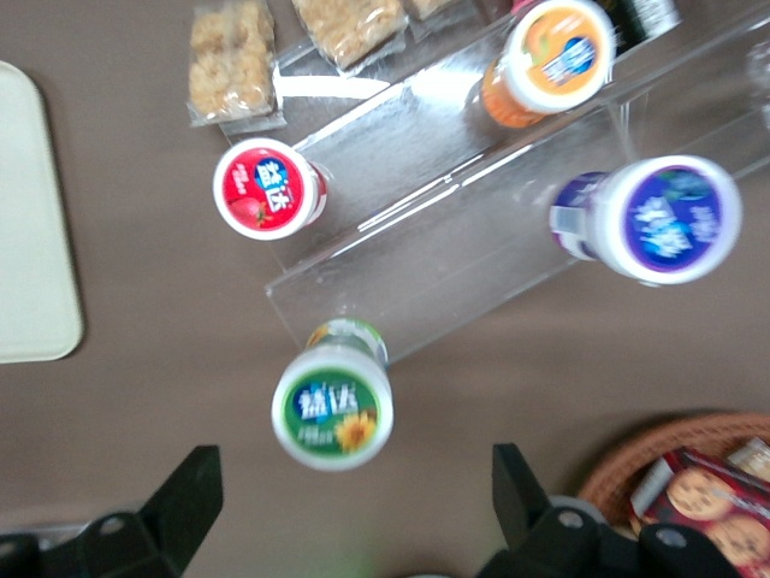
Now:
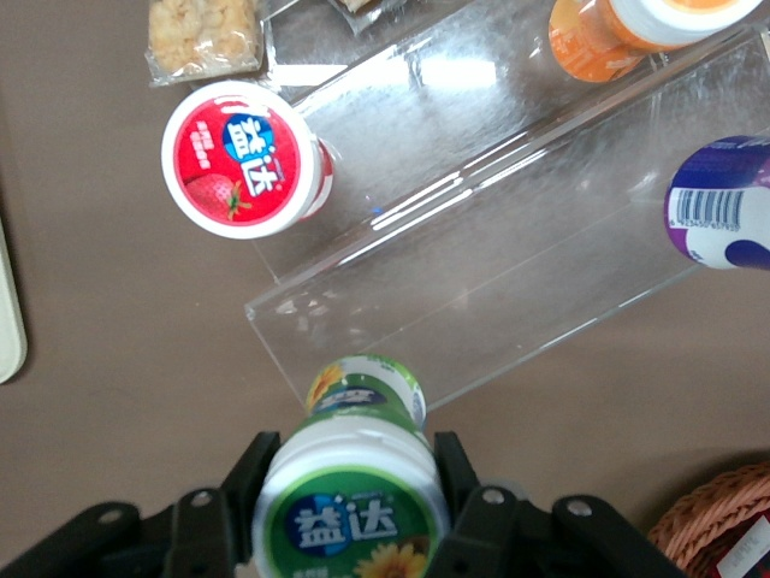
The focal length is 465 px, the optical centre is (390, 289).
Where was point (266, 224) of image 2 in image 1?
[281, 230]
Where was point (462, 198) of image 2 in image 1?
[417, 210]
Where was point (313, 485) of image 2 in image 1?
[309, 380]
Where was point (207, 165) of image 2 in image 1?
[244, 192]
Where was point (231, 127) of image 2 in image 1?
[259, 167]
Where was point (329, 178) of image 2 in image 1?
[323, 196]
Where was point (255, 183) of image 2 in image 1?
[275, 203]
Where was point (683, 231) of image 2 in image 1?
[558, 234]
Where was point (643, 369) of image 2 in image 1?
[576, 346]
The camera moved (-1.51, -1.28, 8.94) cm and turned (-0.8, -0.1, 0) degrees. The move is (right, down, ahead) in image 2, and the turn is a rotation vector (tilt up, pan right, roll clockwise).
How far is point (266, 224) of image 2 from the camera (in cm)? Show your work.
Match in image 1: (281, 230)
Lens distortion: small
Without the rotation = (281, 230) rotated by (0.8, 0.1, 0) degrees = (282, 223)
Parallax in x = 282 - 266 = 16 px
Pixels from centre = 282 - 390 = -108 px
Depth = (focal length · move right - pixels from centre · move ahead) / parallax = (465 · (-1.51) - (-108) · 8.94) / 16 = (-702.15 - (-965.52)) / 16 = 263.37 / 16 = 16.5 cm
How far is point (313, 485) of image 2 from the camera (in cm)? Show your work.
Match in image 1: (309, 380)
Lens distortion: small
Without the rotation = (309, 380) rotated by (0.8, 0.1, 0) degrees = (310, 373)
Parallax in y = 373 - 485 = -112 px
Pixels from centre = 373 - 289 = 84 px
Depth = (focal length · move down - pixels from centre · move ahead) / parallax = (465 · (-1.28) - 84 · 8.94) / (-112) = (-595.2 - 750.96) / (-112) = -1346.16 / (-112) = 12.0 cm
